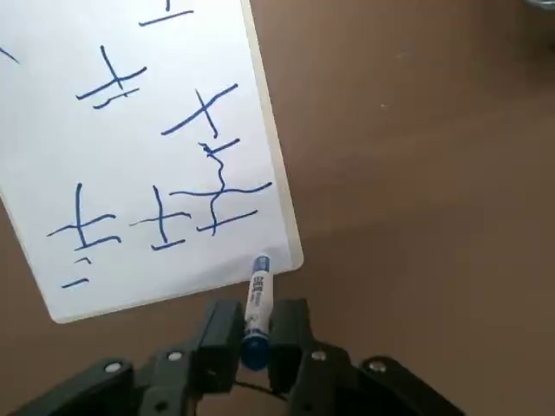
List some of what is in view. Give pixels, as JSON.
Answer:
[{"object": "blue pen", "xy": [257, 299]}]

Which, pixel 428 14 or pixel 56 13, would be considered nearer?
pixel 56 13

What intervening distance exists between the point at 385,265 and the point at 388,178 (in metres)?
0.080

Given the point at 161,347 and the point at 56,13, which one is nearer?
the point at 56,13

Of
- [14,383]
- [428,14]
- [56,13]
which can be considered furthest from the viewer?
[14,383]

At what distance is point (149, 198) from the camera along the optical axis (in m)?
0.272

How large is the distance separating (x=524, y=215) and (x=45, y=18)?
0.421 metres

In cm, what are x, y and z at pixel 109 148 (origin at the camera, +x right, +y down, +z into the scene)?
(-13.3, -4.9, 26.1)

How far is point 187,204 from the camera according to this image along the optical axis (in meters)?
0.276

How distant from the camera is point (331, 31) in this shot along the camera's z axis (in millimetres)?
258

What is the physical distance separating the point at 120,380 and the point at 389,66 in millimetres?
274

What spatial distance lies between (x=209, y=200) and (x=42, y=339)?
19.4cm

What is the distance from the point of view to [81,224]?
27.2 centimetres

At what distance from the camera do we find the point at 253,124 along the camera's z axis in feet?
0.877

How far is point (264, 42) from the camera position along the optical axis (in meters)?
0.256

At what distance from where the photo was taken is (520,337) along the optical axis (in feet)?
1.093

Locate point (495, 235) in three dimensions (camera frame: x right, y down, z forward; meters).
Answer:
(0.199, 0.022, 0.307)

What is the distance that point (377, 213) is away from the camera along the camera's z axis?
293mm
